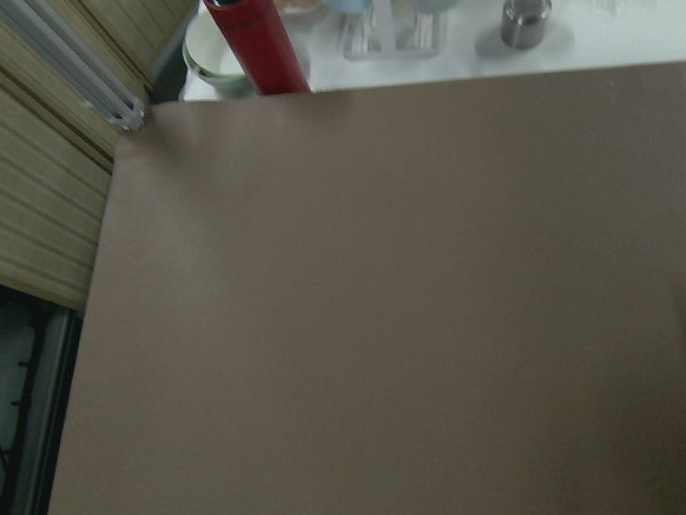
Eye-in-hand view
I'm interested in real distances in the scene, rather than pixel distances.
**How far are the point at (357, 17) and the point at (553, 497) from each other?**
It's about 60.7cm.

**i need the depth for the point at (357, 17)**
Around 72.8cm.

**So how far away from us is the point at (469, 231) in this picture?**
I'd say 51.5cm.

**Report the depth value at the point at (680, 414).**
Maybe 43.9cm.

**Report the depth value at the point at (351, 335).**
Looks like 50.5cm.

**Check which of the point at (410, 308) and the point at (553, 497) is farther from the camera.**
The point at (410, 308) is the more distant one.

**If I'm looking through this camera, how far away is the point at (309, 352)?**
50.7cm from the camera.

